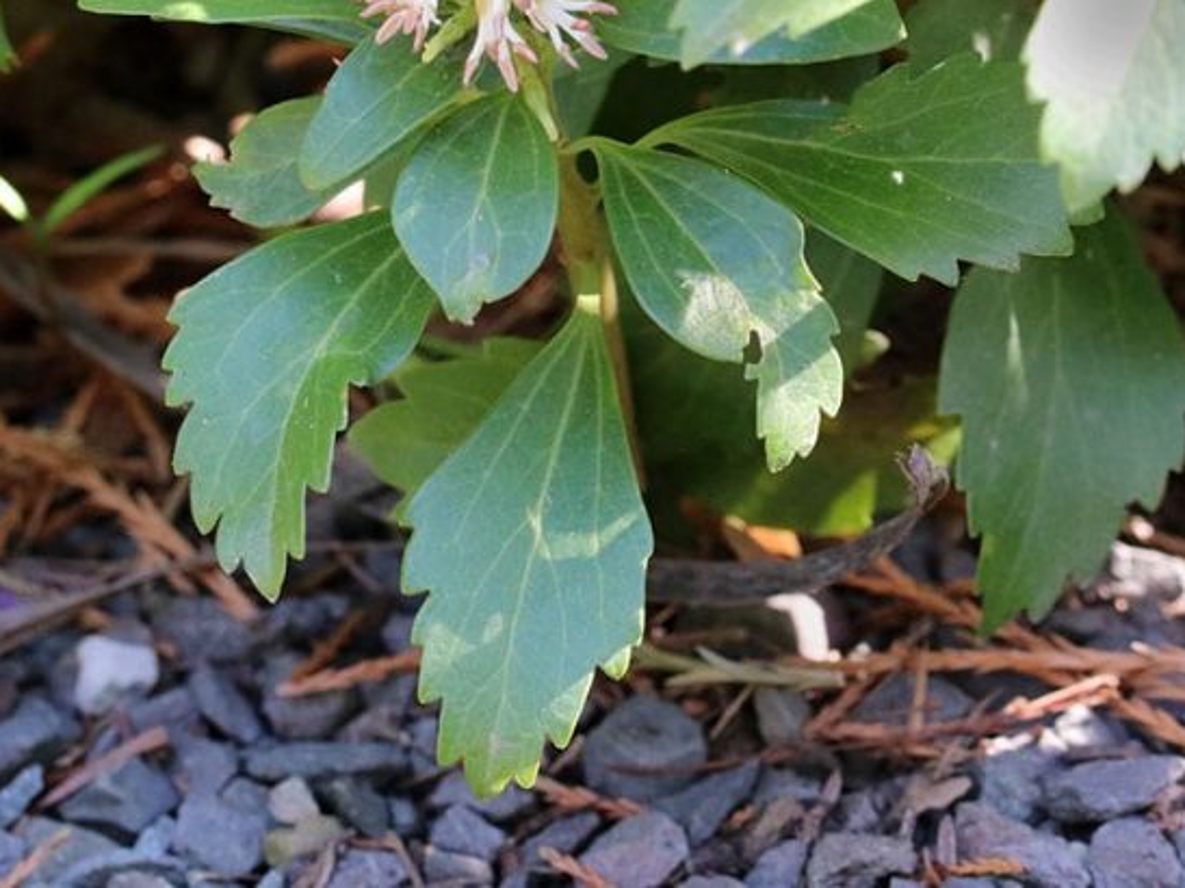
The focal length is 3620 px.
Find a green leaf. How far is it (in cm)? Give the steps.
Pixel: (529, 559)
Edges: (486, 787), (579, 317)
Size in the image = √((579 − 486)² + (787 − 317)²) = 479 px
Physical size ≈ 4.5 cm
Depth = focal length × physical size ÷ size in the image = 3620 × 4.5 ÷ 479 = 34.0 cm
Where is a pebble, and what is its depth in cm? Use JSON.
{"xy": [1110, 787], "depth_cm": 36.9}
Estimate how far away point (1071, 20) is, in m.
0.306
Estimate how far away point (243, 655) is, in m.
0.404
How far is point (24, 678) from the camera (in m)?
0.404
